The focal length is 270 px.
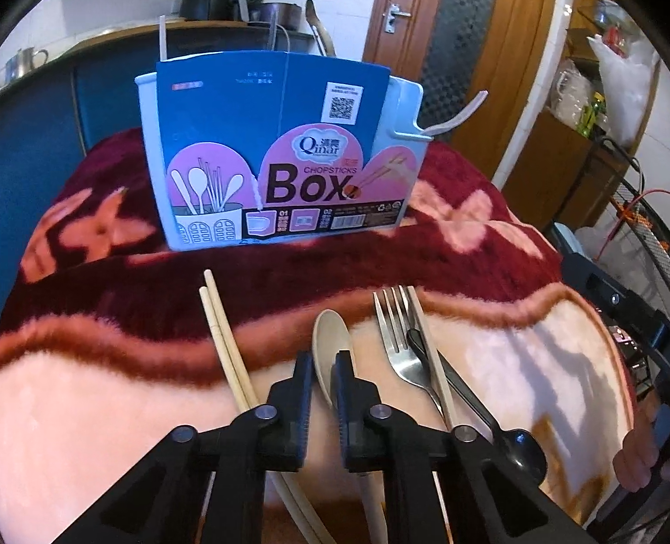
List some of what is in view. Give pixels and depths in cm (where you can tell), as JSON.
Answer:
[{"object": "utensil box", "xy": [279, 155], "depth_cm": 13.5}, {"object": "beige spoon", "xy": [332, 347], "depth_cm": 12.8}, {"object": "blanket", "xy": [90, 410]}, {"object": "fork", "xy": [398, 349], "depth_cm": 13.7}]

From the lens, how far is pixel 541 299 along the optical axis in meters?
0.189

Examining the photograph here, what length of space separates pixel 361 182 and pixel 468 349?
0.124m

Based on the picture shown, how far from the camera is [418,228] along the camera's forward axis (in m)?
0.217

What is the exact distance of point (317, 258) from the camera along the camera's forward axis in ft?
0.568

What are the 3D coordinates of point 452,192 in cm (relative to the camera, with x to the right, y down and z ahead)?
(14.0, -9.7, 29.4)

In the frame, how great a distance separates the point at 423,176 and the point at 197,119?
10.01 inches

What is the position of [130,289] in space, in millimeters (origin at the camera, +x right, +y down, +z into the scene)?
(-122, 9, 130)

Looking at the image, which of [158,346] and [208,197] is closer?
[158,346]

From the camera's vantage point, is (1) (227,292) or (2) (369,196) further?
(2) (369,196)

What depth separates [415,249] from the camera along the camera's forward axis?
19.7cm

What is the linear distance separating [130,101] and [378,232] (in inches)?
23.93

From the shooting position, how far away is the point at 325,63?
105mm

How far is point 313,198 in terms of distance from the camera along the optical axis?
0.164 m

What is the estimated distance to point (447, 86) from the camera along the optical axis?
1.064 metres

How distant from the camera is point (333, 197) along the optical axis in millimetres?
170

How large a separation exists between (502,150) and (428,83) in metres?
0.540

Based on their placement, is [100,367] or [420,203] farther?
[420,203]
